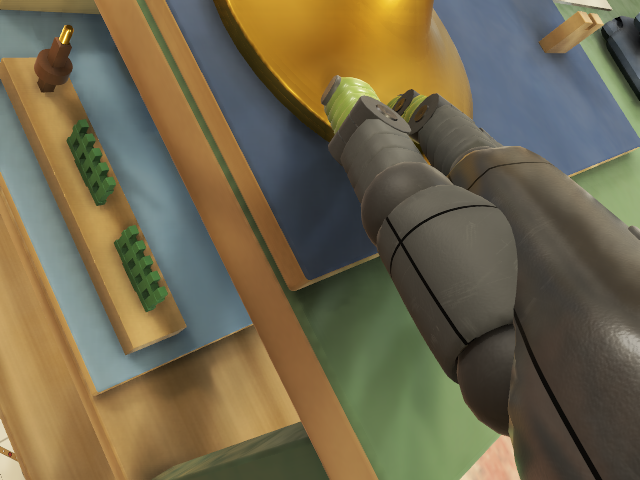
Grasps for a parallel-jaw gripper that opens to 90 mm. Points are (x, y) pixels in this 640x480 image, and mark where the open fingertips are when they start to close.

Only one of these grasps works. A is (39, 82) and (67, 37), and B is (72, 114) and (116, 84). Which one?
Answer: A

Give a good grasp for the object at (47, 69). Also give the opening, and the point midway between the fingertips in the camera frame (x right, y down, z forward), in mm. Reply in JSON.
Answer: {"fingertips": [[29, 48], [80, 71]], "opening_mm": 32, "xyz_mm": [-175, -119, 374]}

